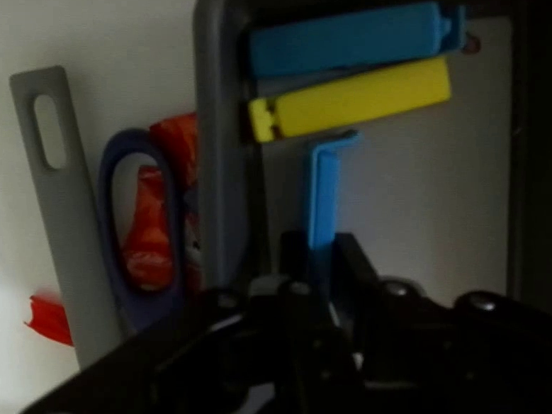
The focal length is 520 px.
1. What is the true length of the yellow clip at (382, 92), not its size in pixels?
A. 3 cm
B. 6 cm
B
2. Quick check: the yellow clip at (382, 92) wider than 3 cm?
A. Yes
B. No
B
